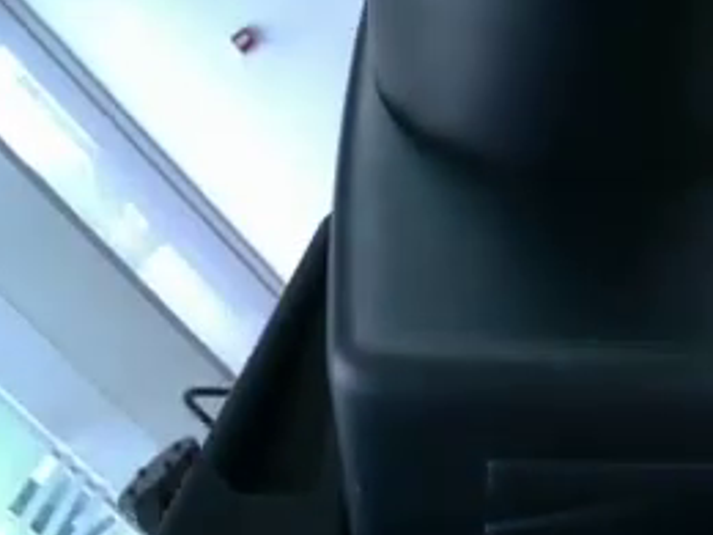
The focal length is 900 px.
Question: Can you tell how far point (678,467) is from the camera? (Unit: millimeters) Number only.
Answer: 60

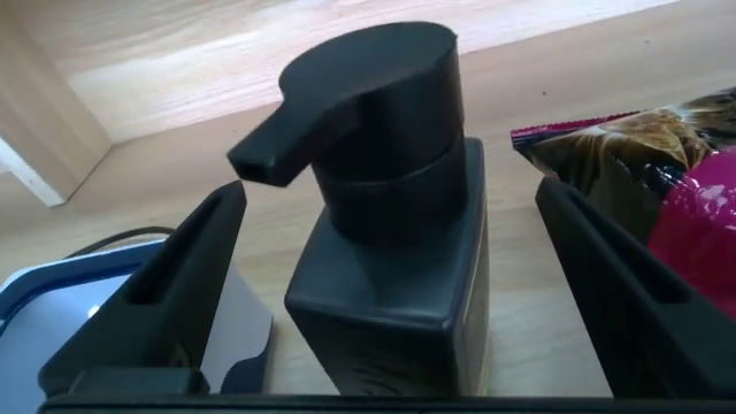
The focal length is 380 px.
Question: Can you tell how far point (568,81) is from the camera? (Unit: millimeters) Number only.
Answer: 275

